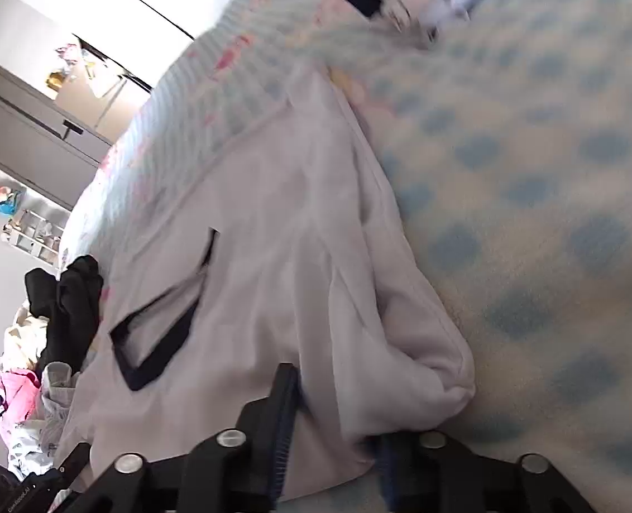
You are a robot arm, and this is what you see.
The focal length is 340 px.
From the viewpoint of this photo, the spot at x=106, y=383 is 262 mm away.
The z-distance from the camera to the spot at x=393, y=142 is 147 mm.
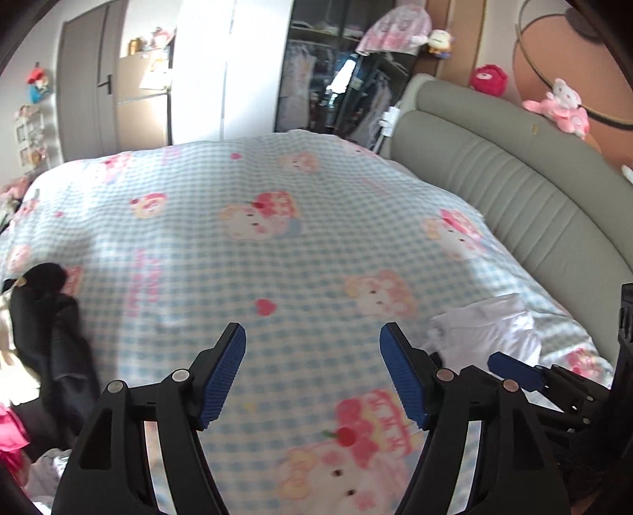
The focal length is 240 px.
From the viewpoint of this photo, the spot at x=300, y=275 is 486 mm away.
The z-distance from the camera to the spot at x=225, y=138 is 1577 mm.
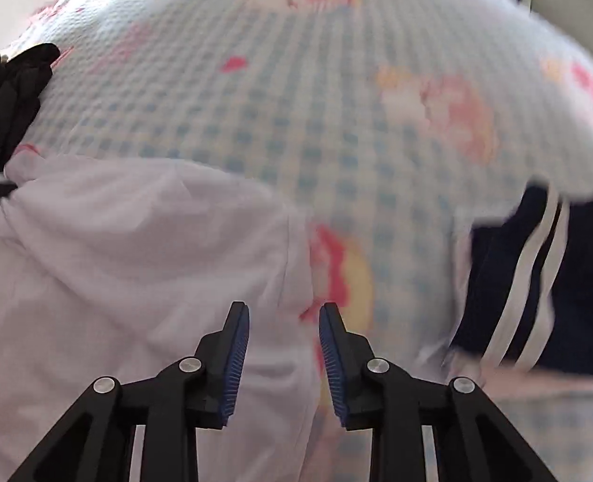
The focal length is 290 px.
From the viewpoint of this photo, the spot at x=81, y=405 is 51 mm away.
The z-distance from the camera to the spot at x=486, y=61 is 290 mm.
